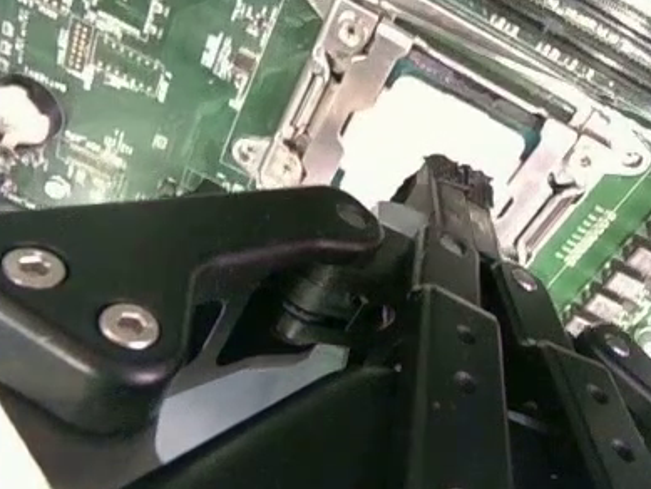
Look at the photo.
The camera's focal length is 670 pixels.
**How far does the cpu cover at (x=308, y=113) lie from the point of view of this shot? Round it. Tell me briefly.**
The cpu cover at (x=308, y=113) sits about 7 inches away.

**Depth reading at the spot at pixel (x=30, y=186)? Round it. Tell me briefly.**
The camera is 9 inches from the spot at pixel (x=30, y=186).

**Which is nearer to the camera, would you say: the spot at pixel (x=352, y=183) or the spot at pixel (x=588, y=427)? Tell me briefly.**
The spot at pixel (x=588, y=427) is nearer the lens.

**Is the distance from the camera to the spot at pixel (x=604, y=245) smaller than the distance from the camera to the spot at pixel (x=216, y=257)? Yes or no?**
No

**From the camera's point of view, is the spot at pixel (x=491, y=9) more than 5 inches away? Yes or no?**
Yes

**distance camera the spot at pixel (x=650, y=131)
Round it. Tell me briefly.**
Looks like 6 inches.

